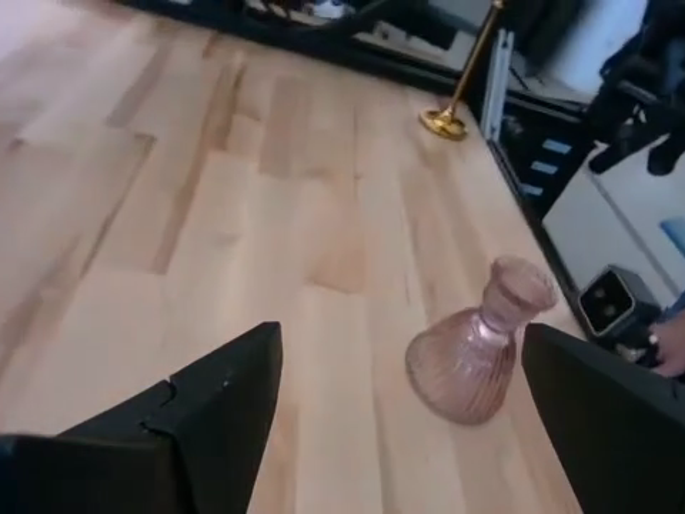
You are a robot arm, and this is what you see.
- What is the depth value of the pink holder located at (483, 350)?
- 26.5 cm
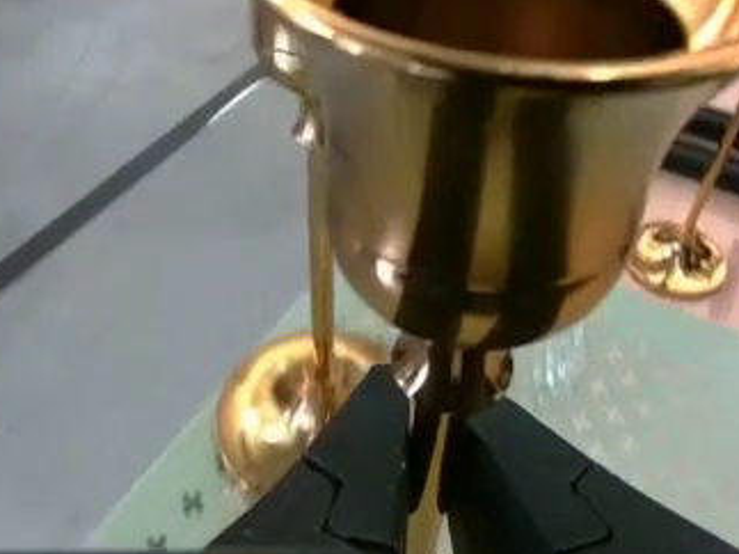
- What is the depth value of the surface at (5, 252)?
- 162.7 cm
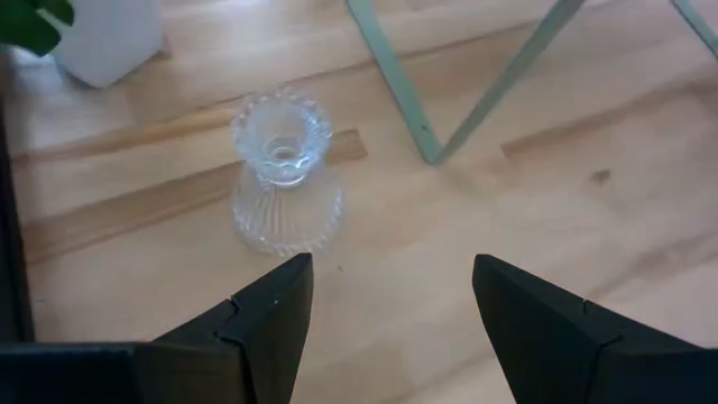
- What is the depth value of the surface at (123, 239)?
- 15.8 cm
